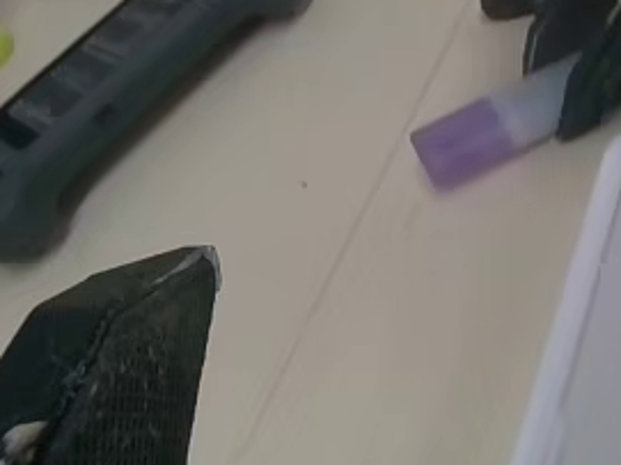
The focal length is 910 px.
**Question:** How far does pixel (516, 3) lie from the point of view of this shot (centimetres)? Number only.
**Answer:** 44.5

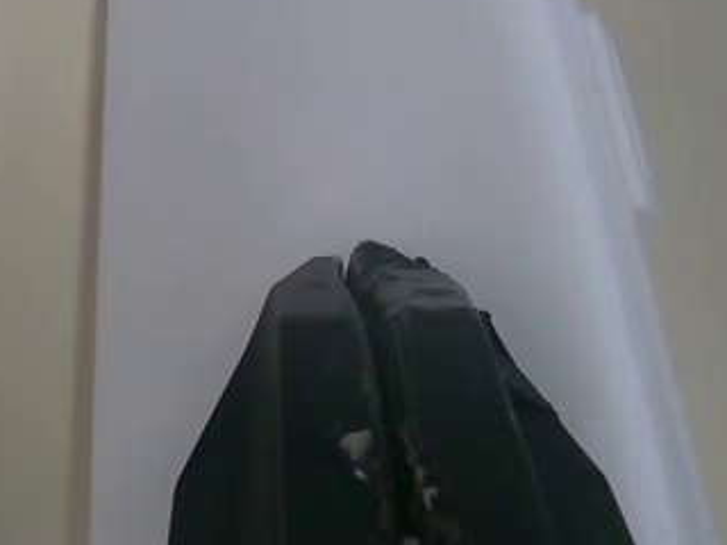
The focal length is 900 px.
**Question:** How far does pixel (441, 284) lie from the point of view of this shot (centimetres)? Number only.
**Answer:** 8.0

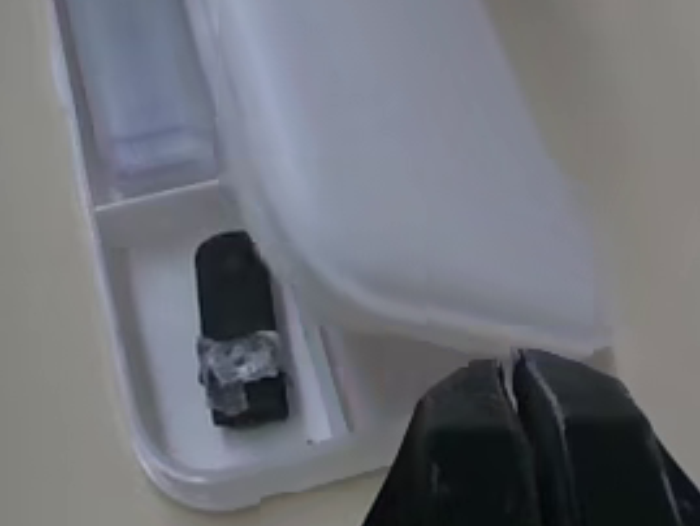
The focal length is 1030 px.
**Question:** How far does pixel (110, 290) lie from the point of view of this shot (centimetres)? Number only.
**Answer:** 24.2

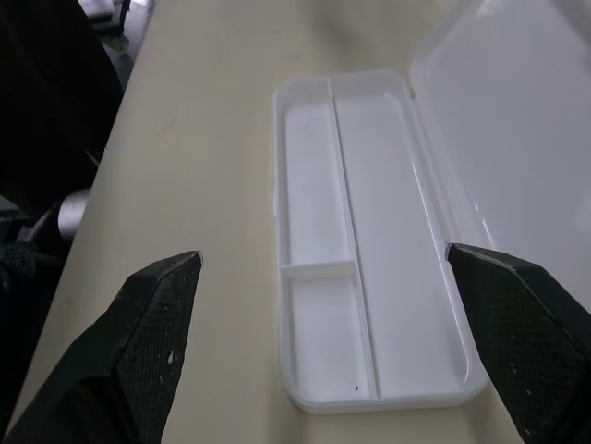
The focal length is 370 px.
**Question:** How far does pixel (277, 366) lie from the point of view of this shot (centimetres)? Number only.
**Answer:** 19.0

